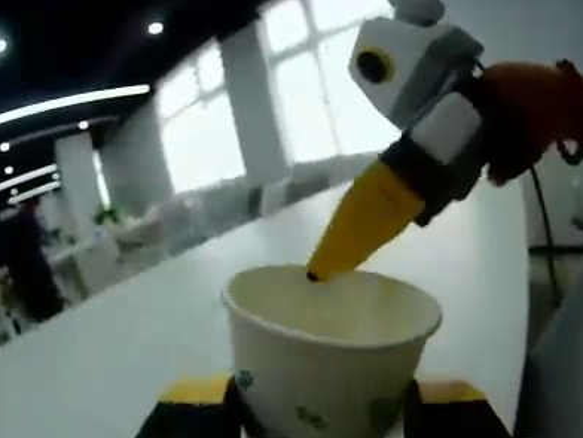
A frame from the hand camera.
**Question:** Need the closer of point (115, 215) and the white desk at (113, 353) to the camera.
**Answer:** The white desk at (113, 353)

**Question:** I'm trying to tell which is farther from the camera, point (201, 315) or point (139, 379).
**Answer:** Point (201, 315)

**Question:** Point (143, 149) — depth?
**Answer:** Roughly 5.00 meters

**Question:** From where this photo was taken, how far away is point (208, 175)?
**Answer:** Roughly 4.05 meters

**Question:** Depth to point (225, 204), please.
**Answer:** Roughly 2.76 meters

